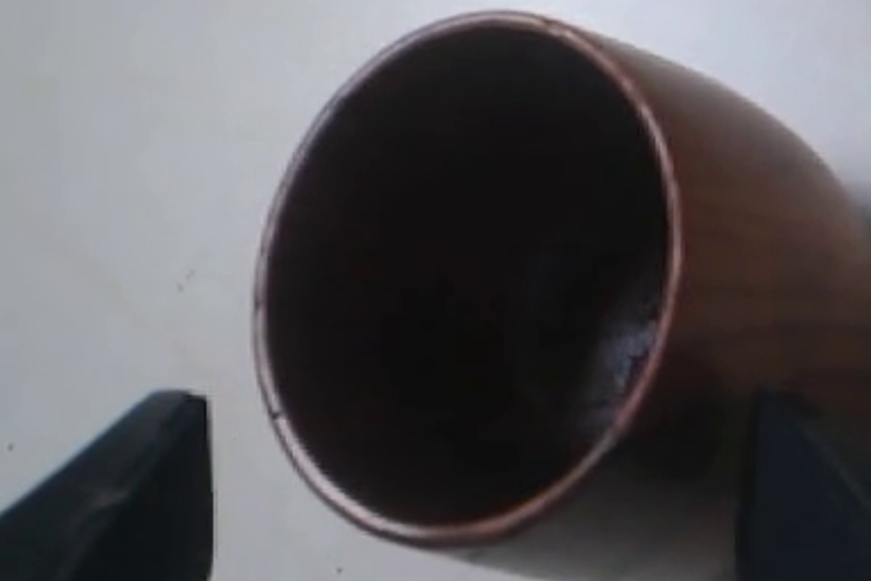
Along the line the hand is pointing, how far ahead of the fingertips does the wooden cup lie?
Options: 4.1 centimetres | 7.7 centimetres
7.7 centimetres

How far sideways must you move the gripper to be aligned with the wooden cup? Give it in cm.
Right by 1.2 centimetres.

